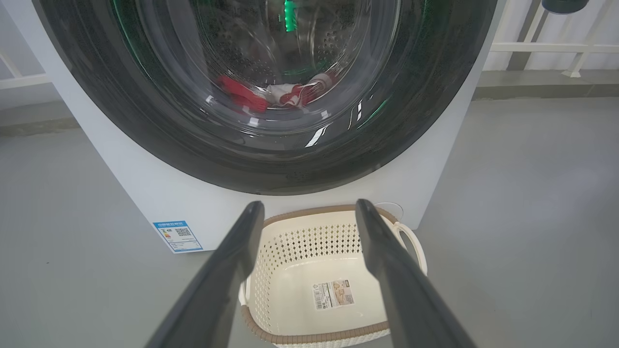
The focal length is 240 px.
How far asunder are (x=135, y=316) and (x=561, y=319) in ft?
2.596

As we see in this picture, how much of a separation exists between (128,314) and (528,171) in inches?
42.75

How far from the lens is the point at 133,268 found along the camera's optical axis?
1.734 ft

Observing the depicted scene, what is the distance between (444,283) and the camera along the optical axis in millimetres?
458

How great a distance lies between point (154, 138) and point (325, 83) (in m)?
0.250

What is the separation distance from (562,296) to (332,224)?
0.458 meters

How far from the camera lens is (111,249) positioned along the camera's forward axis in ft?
1.870

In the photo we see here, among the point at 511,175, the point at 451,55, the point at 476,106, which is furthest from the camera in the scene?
the point at 476,106

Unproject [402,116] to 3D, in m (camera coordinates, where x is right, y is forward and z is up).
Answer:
(0.120, 0.299, 0.065)

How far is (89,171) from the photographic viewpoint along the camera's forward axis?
793 millimetres

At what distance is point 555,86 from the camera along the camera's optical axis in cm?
99.1

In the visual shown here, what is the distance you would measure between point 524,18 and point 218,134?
1.394 metres

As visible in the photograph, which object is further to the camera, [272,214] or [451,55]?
[272,214]

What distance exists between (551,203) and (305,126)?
704mm

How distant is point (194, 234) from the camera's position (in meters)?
0.495

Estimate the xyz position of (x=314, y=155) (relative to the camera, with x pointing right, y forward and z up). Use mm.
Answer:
(9, 339, 17)

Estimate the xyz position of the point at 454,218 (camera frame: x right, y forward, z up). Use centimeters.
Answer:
(36.4, 58.0, -12.7)

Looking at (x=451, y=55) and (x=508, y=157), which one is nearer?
(x=451, y=55)

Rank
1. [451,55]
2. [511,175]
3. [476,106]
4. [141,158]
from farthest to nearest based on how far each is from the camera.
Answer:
[476,106]
[511,175]
[141,158]
[451,55]

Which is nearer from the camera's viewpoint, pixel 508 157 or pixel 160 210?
pixel 160 210

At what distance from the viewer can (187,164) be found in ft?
1.093

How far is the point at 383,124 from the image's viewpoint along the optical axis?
310mm

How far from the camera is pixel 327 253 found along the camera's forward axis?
51.1 cm
